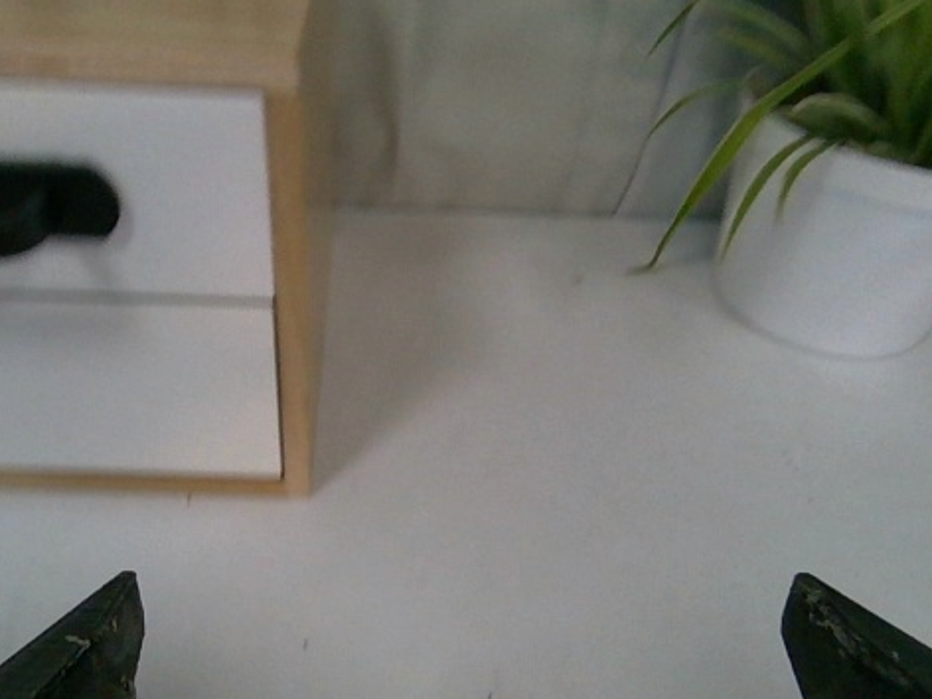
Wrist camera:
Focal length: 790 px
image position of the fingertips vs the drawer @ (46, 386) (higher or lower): lower
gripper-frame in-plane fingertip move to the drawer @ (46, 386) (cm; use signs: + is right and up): -15.1, -8.6
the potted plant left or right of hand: right
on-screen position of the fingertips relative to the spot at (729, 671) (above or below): above
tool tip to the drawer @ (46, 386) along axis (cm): 21.9
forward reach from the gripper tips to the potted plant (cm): 35.1
